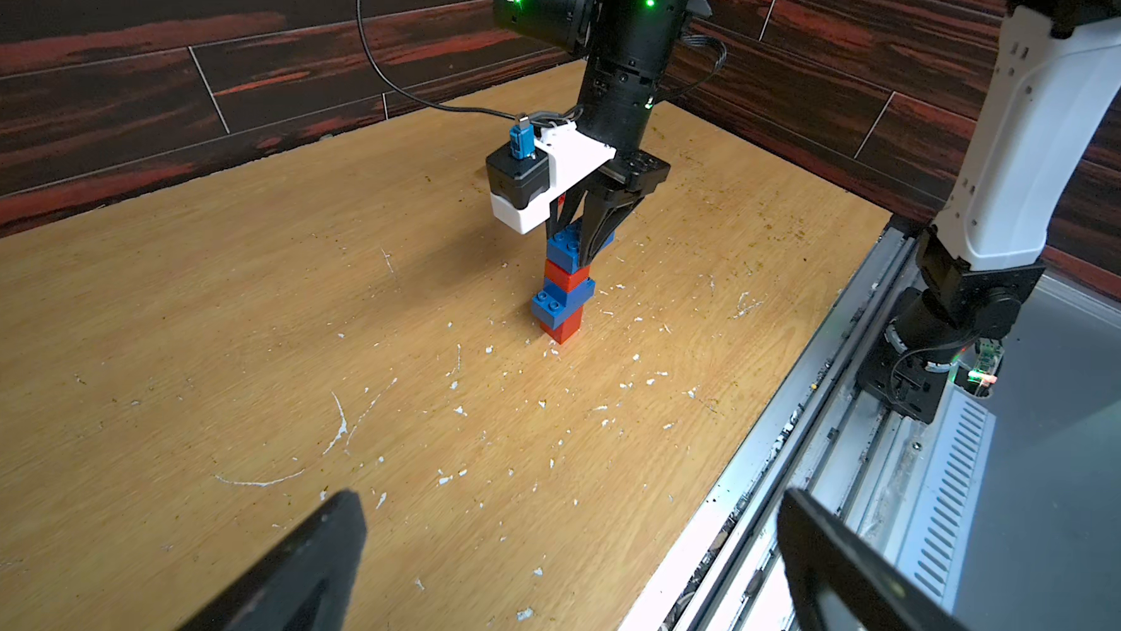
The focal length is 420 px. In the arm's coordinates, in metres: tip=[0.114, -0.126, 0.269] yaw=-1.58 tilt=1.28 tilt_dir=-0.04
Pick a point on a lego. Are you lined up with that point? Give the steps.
Lego: pixel (568, 328)
Going straight down, the gripper lands: below the image
Gap right in the image ≈ 0.033 m
Gap up in the image ≈ 0.243 m
Image right, in the arm's axes = (cos(yaw), sin(yaw)) = (cos(-1.58), sin(-1.58)) = (-0.009, -1.000)
Image up, in the arm's axes = (-sin(yaw), cos(yaw)) = (1.000, -0.009)
Move = gap right × image right + gap up × image up = 0.033 × (-0.009, -1.000) + 0.243 × (1.000, -0.009) = (0.243, -0.035) m
Goal = tip + move = (0.114, -0.126) + (0.243, -0.035) = (0.357, -0.161) m
Length of the move = √(0.243² + (-0.035)²) = 0.246 m
Lined up (within 0.02 m)? 0.246 ≥ 0.02, so no
